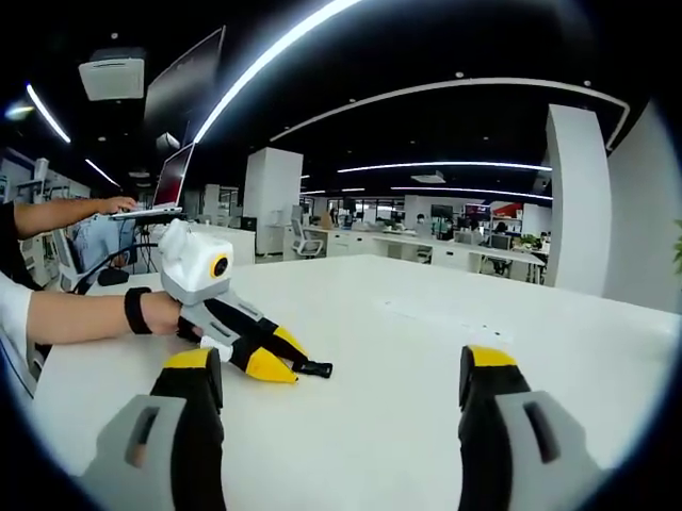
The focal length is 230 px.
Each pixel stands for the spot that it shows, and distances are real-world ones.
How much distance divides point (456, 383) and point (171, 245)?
321 mm

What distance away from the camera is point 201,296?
0.189 metres

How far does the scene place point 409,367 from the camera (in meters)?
0.232

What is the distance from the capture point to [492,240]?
119.34 inches

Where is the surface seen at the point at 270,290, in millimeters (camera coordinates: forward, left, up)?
(475, 151, -75)

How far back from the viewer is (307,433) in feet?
0.460

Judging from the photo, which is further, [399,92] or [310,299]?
[399,92]

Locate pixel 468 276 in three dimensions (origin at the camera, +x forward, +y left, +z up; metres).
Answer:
(0.750, -0.486, -0.077)

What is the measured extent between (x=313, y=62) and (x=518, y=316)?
2.731 m

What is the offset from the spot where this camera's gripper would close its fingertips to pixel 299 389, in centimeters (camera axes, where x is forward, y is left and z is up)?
(6.6, 5.0, -7.7)

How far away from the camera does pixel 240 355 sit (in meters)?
0.176

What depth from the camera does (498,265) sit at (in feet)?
9.844

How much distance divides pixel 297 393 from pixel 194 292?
137 mm

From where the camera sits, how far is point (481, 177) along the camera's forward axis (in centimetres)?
405.6

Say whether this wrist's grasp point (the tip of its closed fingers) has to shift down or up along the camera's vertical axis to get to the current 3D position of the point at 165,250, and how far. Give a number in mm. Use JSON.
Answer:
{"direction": "up", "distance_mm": 60}

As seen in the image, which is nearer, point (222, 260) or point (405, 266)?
point (222, 260)

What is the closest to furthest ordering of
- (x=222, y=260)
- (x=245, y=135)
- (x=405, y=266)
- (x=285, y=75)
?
1. (x=222, y=260)
2. (x=405, y=266)
3. (x=285, y=75)
4. (x=245, y=135)

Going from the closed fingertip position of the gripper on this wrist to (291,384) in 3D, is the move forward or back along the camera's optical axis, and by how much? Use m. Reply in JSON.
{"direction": "forward", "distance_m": 0.070}

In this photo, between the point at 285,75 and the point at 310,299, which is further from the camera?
the point at 285,75

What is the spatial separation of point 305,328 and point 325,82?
2.895 m

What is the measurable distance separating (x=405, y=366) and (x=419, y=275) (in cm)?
53.5

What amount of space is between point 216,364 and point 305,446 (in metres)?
0.101

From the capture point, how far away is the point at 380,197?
14.840 feet

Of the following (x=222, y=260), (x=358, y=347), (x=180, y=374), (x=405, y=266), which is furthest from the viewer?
(x=405, y=266)

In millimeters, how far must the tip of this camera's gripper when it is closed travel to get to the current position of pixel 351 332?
196

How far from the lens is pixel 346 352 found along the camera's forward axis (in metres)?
0.263

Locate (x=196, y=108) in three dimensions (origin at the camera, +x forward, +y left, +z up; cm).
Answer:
(230.8, 211.4, 219.4)
